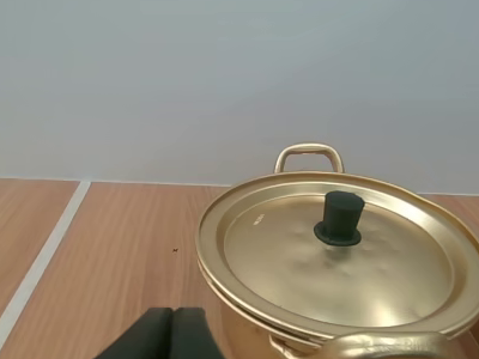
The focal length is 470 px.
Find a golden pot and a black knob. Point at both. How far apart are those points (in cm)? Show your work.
Golden pot: pixel (349, 278), depth ≈ 24.6 cm
Black knob: pixel (338, 230), depth ≈ 26.5 cm
Gap across the image ≈ 2.5 cm
Depth gap = 26.5 - 24.6 = 1.9 cm
Total distance = √(gap across the image² + depth gap²) = √(2.5² + 1.9²) = 3.1 cm
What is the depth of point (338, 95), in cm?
43.2
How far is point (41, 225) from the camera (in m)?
0.414
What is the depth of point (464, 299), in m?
0.236
